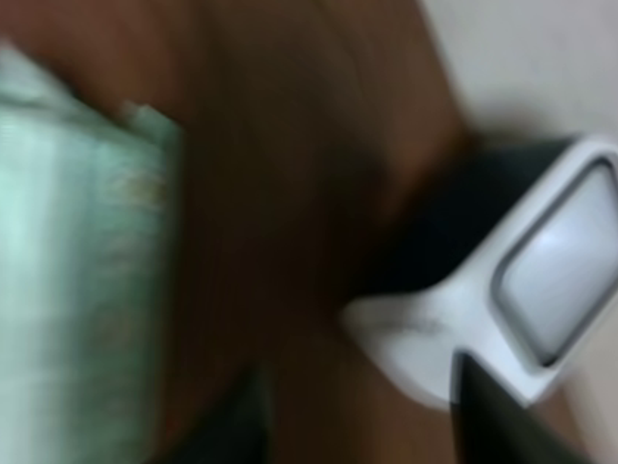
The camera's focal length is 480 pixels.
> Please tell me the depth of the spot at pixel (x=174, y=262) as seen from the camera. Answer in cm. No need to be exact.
17 cm from the camera.
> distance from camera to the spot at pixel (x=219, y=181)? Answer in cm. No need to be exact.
Depth: 18 cm.
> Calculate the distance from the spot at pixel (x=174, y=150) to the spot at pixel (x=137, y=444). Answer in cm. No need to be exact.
They're about 10 cm apart.
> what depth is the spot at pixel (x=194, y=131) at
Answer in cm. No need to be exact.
The depth is 17 cm.
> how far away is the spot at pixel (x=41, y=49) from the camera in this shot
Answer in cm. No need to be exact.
I'd say 14 cm.
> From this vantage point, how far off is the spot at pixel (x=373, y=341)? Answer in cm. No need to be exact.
I'd say 22 cm.
